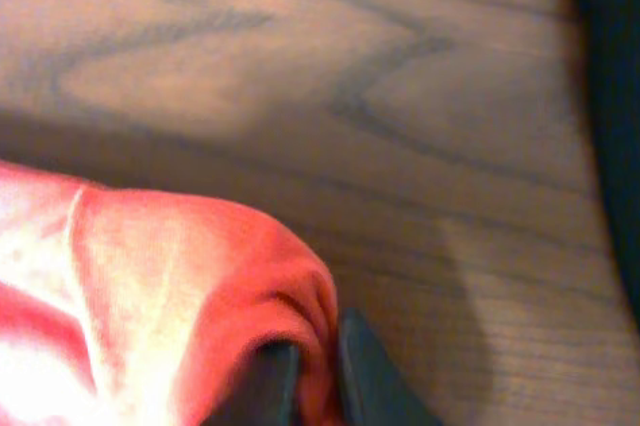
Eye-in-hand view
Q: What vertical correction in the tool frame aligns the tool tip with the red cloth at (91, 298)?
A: It's 4.1cm down in the gripper's frame.
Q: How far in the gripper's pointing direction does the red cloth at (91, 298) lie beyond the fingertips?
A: Around 6.3cm to go.
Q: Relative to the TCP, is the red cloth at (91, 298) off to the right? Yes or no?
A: no
